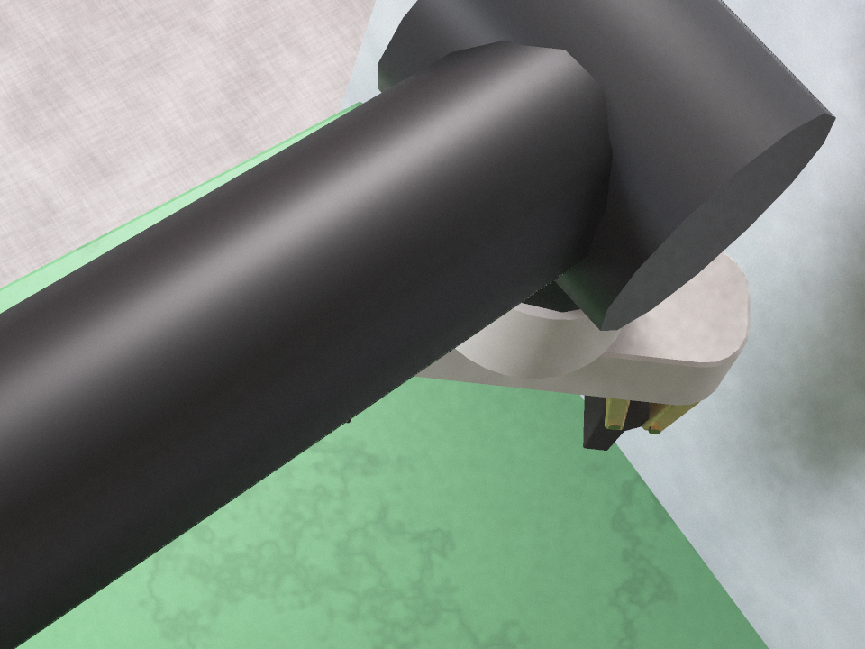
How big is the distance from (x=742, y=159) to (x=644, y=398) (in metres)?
0.200

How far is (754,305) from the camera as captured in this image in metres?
0.987

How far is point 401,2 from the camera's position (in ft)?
3.650

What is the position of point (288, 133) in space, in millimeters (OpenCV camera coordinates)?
(-120, -159, 2086)

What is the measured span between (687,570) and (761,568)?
0.157 ft

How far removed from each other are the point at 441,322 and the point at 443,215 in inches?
1.08

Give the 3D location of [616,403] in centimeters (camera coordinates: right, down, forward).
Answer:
(6.5, 2.8, 88.7)

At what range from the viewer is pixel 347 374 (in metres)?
0.622

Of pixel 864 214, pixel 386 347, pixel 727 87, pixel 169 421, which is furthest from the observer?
pixel 864 214

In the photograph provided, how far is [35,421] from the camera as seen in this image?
565 mm

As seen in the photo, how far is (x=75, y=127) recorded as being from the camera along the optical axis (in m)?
2.048

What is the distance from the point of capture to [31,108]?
2048 millimetres

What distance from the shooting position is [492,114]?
66.2 centimetres

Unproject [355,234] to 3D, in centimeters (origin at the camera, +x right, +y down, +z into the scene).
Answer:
(-1.9, -2.2, 62.5)

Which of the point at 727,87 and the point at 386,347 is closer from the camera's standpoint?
the point at 386,347

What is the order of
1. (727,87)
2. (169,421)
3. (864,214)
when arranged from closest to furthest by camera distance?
(169,421), (727,87), (864,214)

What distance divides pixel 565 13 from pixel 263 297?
136 mm

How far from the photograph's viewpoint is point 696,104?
2.224 feet

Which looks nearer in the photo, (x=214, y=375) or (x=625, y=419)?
(x=214, y=375)

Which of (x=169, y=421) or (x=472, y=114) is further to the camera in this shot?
(x=472, y=114)

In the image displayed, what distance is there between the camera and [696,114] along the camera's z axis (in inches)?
26.63

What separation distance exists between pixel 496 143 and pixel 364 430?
0.476m
